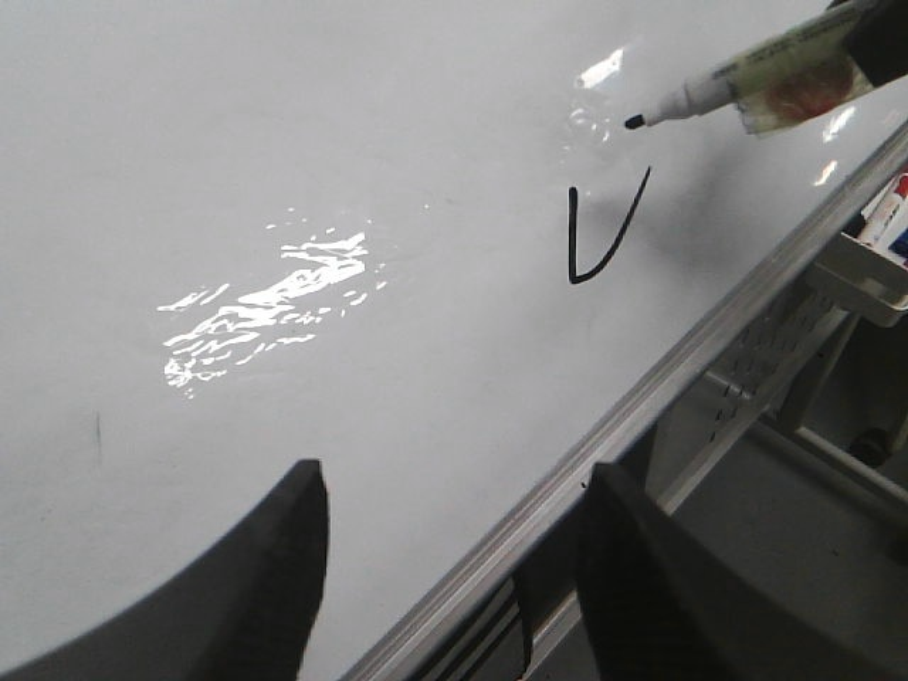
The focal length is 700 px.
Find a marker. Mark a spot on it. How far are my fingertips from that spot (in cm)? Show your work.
Where the fingertips would meet: pixel (452, 511), depth ≈ 11.6 cm
Marker: pixel (849, 50), depth ≈ 22.8 cm
Ahead = object depth - fingertip depth = 22.8 - 11.6 = 11.2 cm
Right of the fingertips ≈ 12.8 cm
Down from the fingertips ≈ -11.8 cm
Distance = sqrt(ahead^2 + right^2 + down^2) = sqrt(11.2^2 + 12.8^2 + (-11.8)^2) = 20.7 cm
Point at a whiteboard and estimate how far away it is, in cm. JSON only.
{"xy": [285, 213], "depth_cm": 25.3}
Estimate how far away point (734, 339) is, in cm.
35.5
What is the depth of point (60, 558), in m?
0.22
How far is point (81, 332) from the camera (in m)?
0.22
